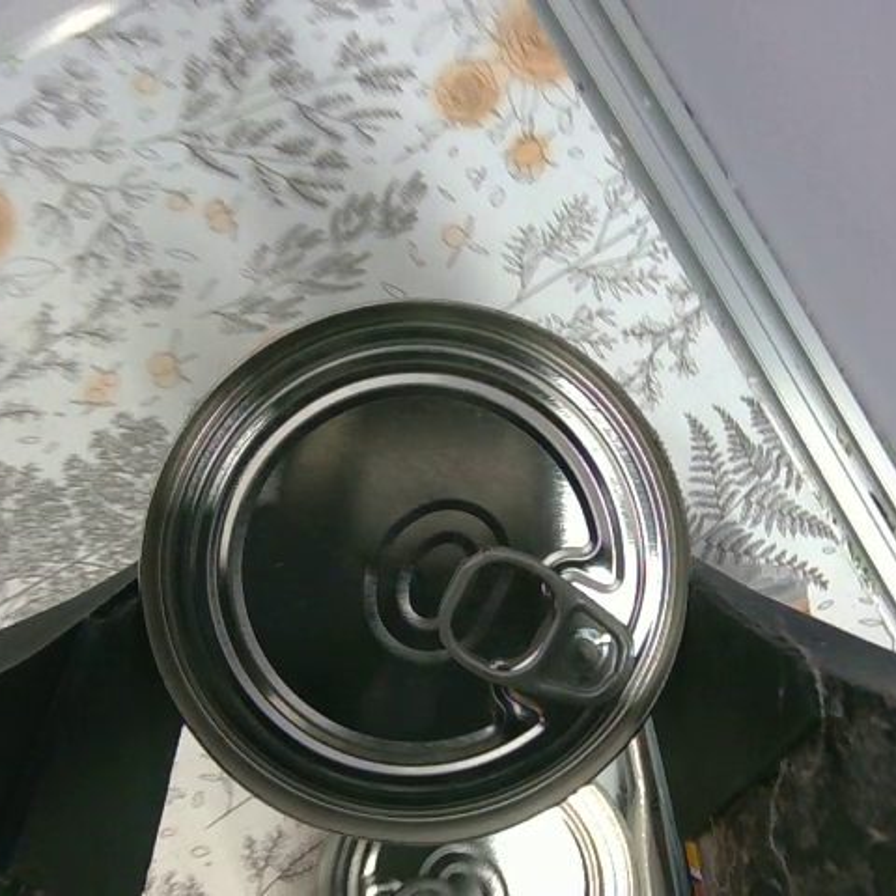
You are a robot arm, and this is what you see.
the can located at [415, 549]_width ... 9cm
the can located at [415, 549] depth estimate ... 12cm
